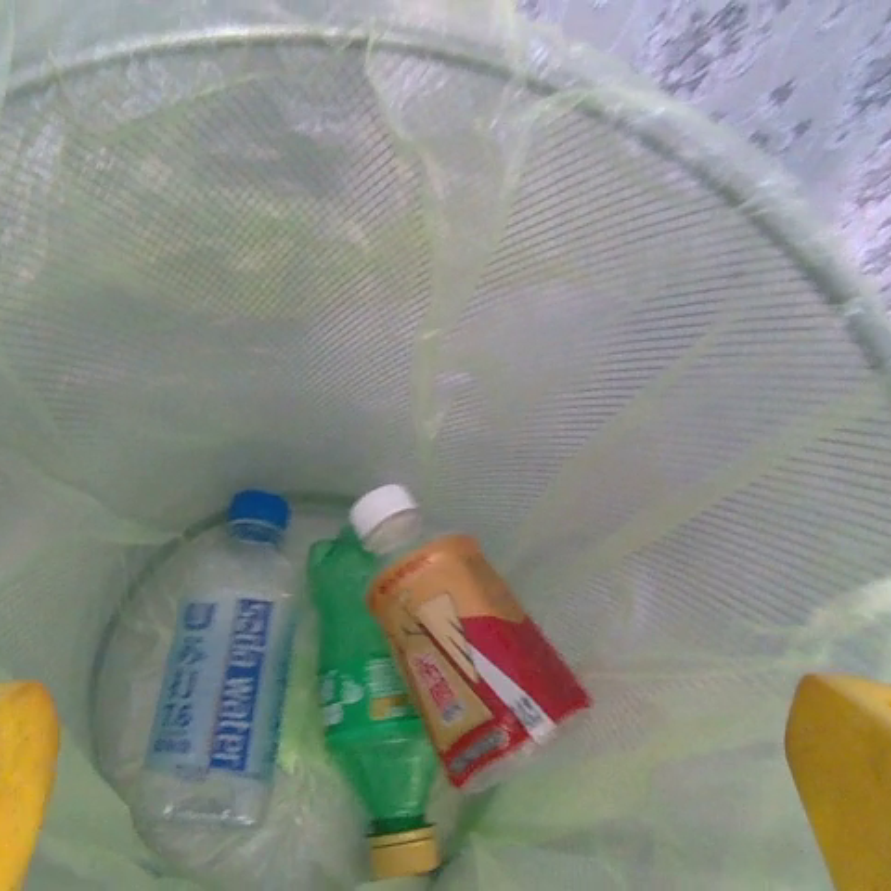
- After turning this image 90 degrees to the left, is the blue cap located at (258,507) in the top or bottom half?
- bottom
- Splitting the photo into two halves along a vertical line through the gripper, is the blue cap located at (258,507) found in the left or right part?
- left
